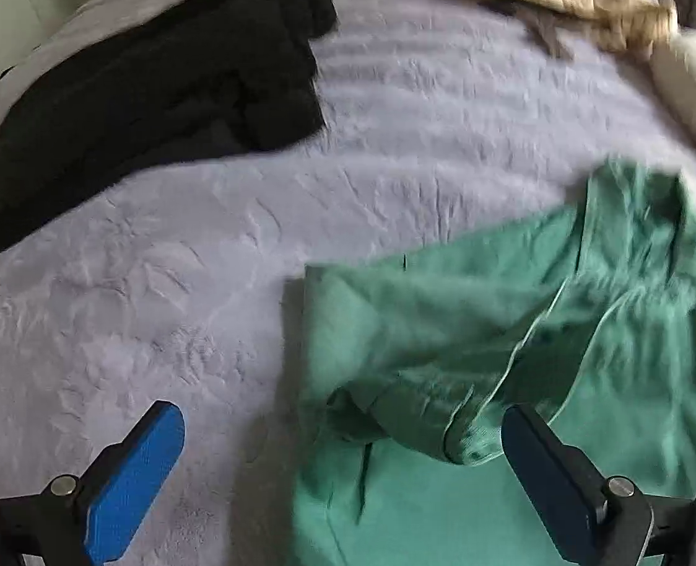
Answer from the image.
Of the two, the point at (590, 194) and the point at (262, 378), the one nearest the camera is the point at (262, 378).
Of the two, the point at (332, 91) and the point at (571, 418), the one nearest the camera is the point at (571, 418).
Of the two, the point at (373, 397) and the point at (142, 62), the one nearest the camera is the point at (373, 397).
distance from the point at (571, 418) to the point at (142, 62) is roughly 0.427m
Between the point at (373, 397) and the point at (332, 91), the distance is 0.295m.
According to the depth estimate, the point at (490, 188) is 0.276m from the camera.
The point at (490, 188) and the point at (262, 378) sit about 0.212m from each other.
